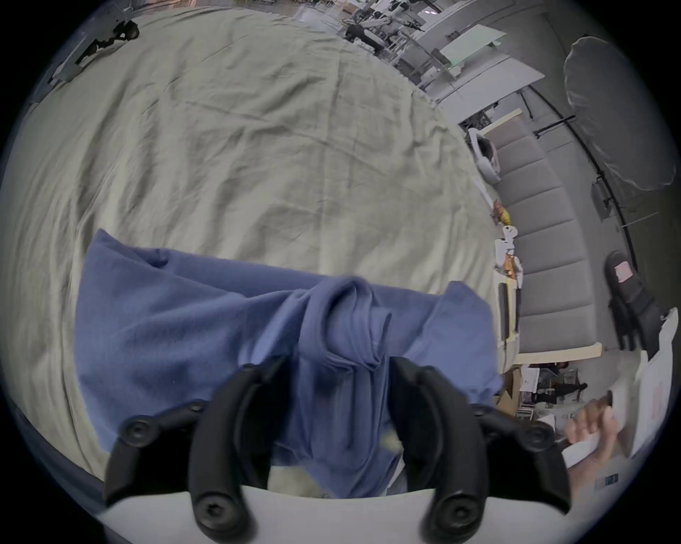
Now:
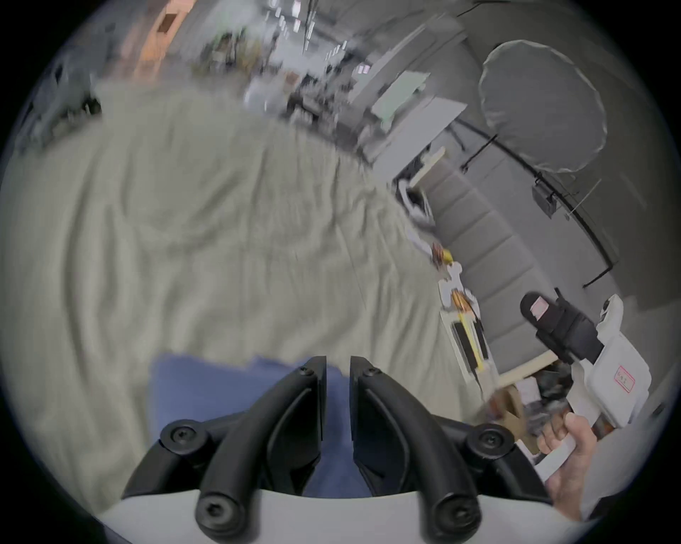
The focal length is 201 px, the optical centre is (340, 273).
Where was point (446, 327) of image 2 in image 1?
[495, 286]
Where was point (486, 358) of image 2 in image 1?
[516, 331]
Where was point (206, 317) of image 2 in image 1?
[277, 213]
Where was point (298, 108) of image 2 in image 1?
[359, 38]
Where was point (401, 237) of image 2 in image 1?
[470, 182]
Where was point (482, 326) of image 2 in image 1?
[520, 298]
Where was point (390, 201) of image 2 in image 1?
[461, 144]
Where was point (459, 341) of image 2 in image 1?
[502, 304]
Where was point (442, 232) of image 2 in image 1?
[504, 192]
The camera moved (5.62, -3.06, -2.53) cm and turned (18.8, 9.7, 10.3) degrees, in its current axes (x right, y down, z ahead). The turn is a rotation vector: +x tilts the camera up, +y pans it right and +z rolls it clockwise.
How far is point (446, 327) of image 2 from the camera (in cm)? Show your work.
In image 1: (495, 286)
Lens distortion: too large to triangulate
Depth ≈ 48.9 cm
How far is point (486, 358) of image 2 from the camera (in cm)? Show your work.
In image 1: (516, 331)
Lens distortion: too large to triangulate
Depth ≈ 54.3 cm
